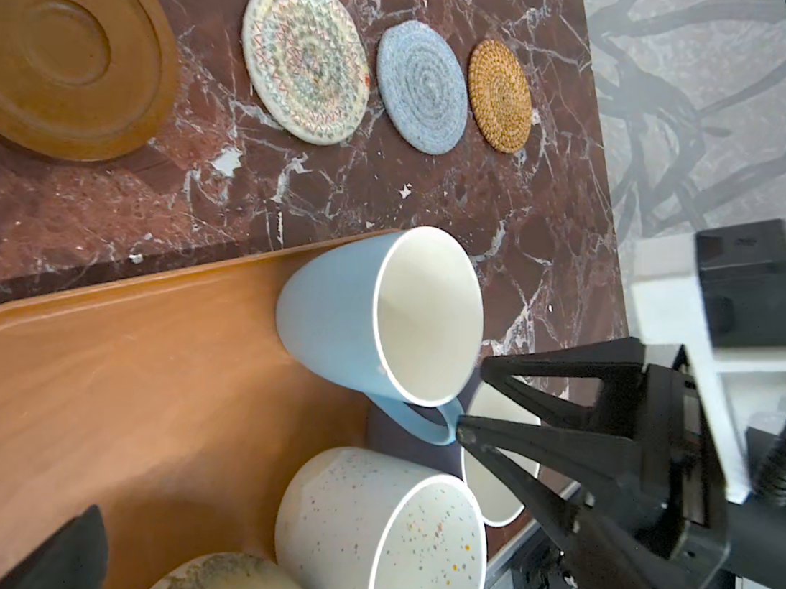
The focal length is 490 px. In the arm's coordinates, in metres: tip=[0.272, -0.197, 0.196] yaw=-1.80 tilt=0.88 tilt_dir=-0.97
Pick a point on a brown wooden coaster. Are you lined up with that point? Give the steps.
Brown wooden coaster: pixel (49, 36)
Where the gripper would land if lowered vertically: (92, 425)
Offset right in the picture ~ -0.031 m
Offset up in the picture ~ 0.172 m
Picture right, in the arm's axes = (cos(yaw), sin(yaw)) = (cos(-1.80), sin(-1.80)) = (-0.227, -0.974)
Picture up, in the arm's axes = (-sin(yaw), cos(yaw)) = (0.974, -0.227)
Move = offset right * picture right + offset up * picture up = -0.031 * (-0.227, -0.974) + 0.172 * (0.974, -0.227) = (0.175, -0.009) m
Goal = tip + move = (0.272, -0.197) + (0.175, -0.009) = (0.447, -0.206) m
Length of the move = sqrt(0.175**2 + (-0.009)**2) = 0.175 m
Lined up (within 0.02 m)? 0.175 >= 0.02, so no
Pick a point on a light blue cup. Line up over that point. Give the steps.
Light blue cup: pixel (347, 302)
Where the gripper would land if lowered vertically: (92, 425)
Offset right in the picture ~ 0.089 m
Offset up in the picture ~ 0.054 m
Picture right, in the arm's axes = (cos(yaw), sin(yaw)) = (cos(-1.80), sin(-1.80)) = (-0.227, -0.974)
Picture up, in the arm's axes = (-sin(yaw), cos(yaw)) = (0.974, -0.227)
Move = offset right * picture right + offset up * picture up = 0.089 * (-0.227, -0.974) + 0.054 * (0.974, -0.227) = (0.032, -0.099) m
Goal = tip + move = (0.272, -0.197) + (0.032, -0.099) = (0.304, -0.296) m
Length of the move = sqrt(0.032**2 + (-0.099)**2) = 0.104 m
Lined up before the move (within 0.02 m)? 0.104 >= 0.02, so no
